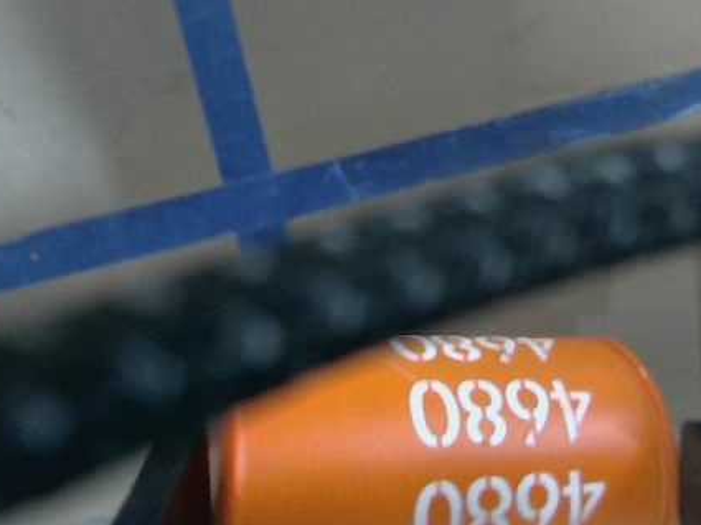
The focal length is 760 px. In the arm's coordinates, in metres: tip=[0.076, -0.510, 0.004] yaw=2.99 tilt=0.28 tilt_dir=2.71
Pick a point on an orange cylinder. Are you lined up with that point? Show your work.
Orange cylinder: pixel (429, 444)
Spot straight below the gripper: (436, 434)
Gap right in the picture ≈ -0.013 m
Gap up in the picture ≈ 0.019 m
Picture right, in the arm's axes = (cos(yaw), sin(yaw)) = (cos(2.99), sin(2.99)) = (-0.989, 0.151)
Picture up, in the arm's axes = (-sin(yaw), cos(yaw)) = (-0.151, -0.989)
Move = gap right × picture right + gap up × picture up = -0.013 × (-0.989, 0.151) + 0.019 × (-0.151, -0.989) = (0.010, -0.021) m
New position = tip + move = (0.076, -0.510) + (0.010, -0.021) = (0.086, -0.531) m
Distance to move = √(0.010² + (-0.021)²) = 0.023 m
Lined up (within 0.02 m)? 0.023 ≥ 0.02, so no
